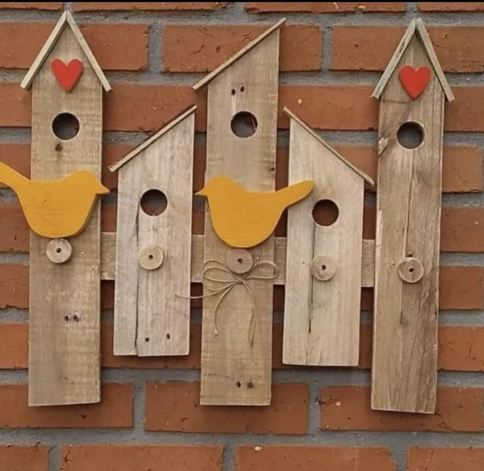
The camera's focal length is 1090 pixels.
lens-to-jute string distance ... 1.4 m
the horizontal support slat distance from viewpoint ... 1.4 m
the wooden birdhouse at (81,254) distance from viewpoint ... 1.4 m
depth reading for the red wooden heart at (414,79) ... 1.4 m
